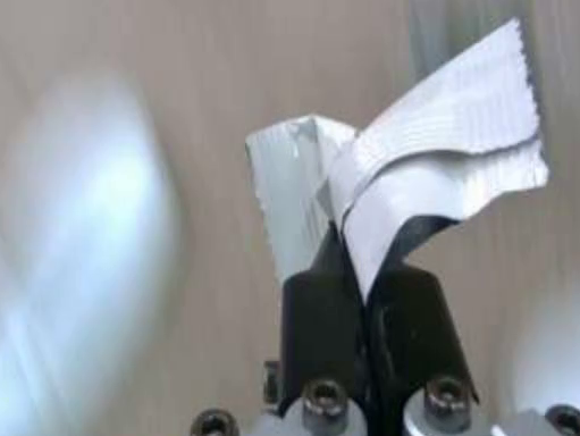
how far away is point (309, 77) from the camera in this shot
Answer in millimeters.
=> Approx. 395 millimeters
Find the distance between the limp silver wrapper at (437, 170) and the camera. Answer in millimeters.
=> Approx. 137 millimeters
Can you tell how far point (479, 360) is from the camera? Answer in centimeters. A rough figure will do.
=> Approx. 32 centimeters
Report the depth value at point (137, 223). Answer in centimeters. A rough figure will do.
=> Approx. 36 centimeters
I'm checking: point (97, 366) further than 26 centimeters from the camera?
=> Yes
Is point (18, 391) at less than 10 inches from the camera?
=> No
